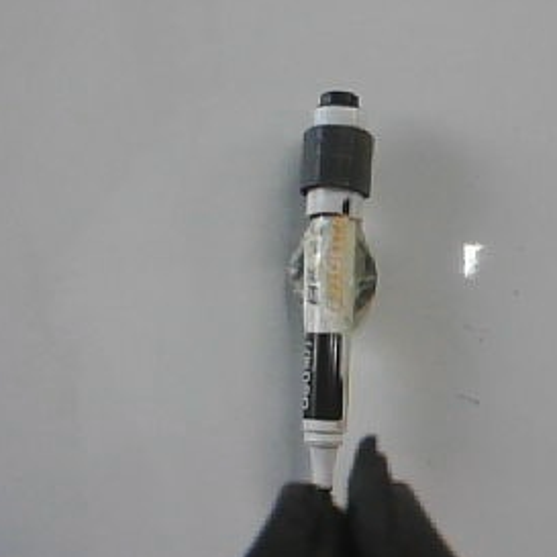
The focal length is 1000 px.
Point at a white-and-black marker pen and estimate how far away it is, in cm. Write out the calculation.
Position in the image: (333, 270)
Endpoints: (333, 92), (333, 474)
Size in the image = 474 - 92 = 382 px
True size ~ 12.8 cm
Depth = focal length * true size / size in the image = 1000 * 12.8 / 382 = 33.5 cm
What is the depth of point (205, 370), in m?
0.36
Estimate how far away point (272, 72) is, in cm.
36.8
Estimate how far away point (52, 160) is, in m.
0.37
